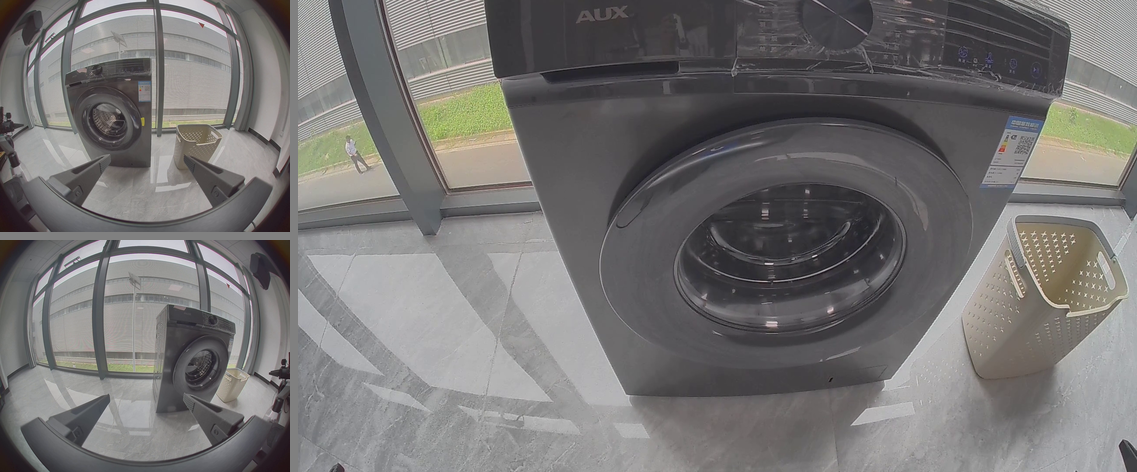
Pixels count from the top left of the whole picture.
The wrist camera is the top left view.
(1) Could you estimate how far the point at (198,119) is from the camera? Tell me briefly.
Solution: Roughly 1.173 m from the viewpoint.
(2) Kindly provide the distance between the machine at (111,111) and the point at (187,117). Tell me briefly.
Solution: My estimate is 1.115 m.
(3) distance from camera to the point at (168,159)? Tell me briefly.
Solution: 0.718 m from the camera.
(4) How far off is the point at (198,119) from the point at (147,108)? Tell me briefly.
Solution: The distance is about 1.160 m.
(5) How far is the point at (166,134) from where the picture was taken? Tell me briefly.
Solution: About 1.133 m from the camera.
